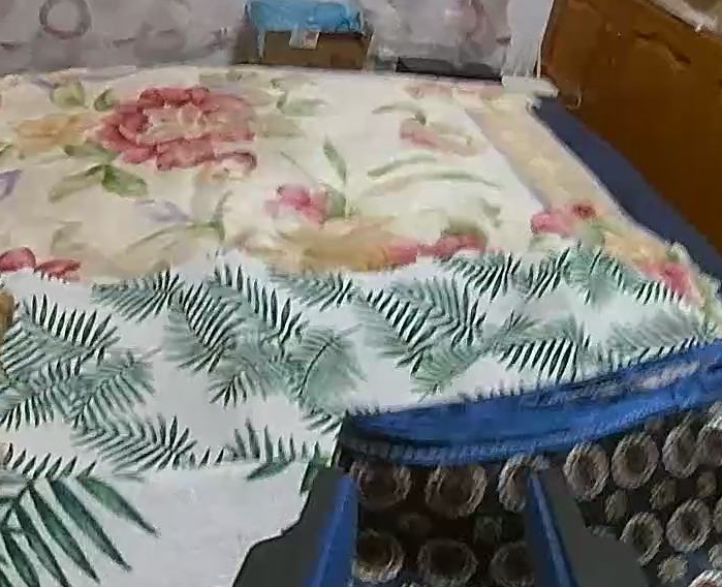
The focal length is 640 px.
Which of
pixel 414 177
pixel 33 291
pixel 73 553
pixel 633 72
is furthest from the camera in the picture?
pixel 633 72

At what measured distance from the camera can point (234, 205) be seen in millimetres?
810

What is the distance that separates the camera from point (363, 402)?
21.71 inches

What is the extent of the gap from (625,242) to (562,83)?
1.28 m

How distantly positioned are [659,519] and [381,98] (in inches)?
42.73

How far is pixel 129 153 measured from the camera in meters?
0.88

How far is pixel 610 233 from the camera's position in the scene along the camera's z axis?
88.9 centimetres

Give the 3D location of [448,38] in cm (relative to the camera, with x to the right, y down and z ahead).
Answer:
(25.7, -80.1, 187.4)

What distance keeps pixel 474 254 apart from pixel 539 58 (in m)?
1.57

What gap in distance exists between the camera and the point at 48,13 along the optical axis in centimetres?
148.5

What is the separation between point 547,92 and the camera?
77.28 inches

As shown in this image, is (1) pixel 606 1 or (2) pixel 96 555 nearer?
(2) pixel 96 555

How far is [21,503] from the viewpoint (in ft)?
0.58

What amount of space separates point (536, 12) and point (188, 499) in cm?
210.8

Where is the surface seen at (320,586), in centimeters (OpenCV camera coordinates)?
(-0.7, 4.3, 8.6)

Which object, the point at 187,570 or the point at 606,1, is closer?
the point at 187,570

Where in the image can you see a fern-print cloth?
(201, 381)

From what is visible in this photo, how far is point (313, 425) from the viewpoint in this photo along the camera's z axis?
0.52 metres

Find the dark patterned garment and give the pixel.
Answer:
(656, 545)

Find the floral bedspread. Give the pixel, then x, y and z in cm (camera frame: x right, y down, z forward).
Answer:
[160, 152], at (-30.1, -20.9, 90.0)
